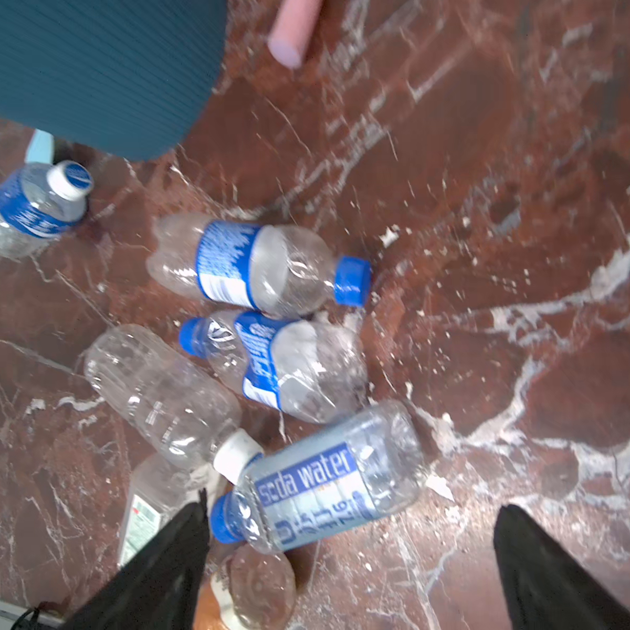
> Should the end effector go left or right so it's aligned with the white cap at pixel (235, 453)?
Left.
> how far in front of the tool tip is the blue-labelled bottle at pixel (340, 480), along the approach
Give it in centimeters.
7.7 centimeters.
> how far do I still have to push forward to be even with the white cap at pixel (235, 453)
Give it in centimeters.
12.5 centimeters.
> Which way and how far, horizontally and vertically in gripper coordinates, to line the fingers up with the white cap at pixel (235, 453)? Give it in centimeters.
7.7 centimeters left and 10.8 centimeters down.
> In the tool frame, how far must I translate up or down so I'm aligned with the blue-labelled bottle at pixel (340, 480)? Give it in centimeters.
7.7 centimeters down.
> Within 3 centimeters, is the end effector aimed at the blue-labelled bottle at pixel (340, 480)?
Nope.
